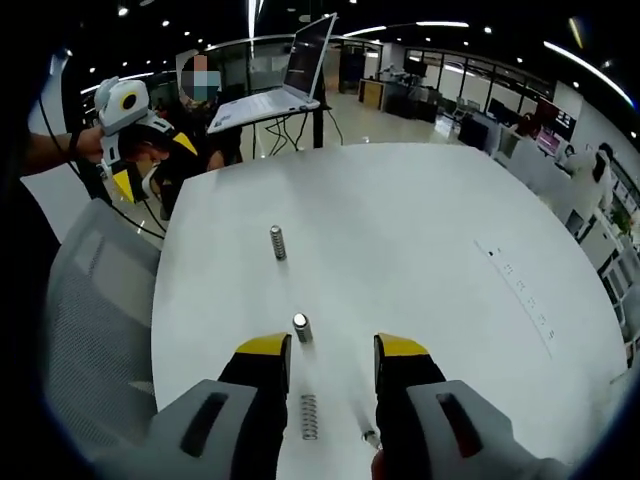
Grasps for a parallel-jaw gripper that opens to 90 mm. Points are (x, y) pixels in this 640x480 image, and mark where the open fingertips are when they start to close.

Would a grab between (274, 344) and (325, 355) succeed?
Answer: No

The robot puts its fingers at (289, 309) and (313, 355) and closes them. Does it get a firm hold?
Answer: Yes

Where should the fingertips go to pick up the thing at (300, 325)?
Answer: [[297, 308], [307, 355]]

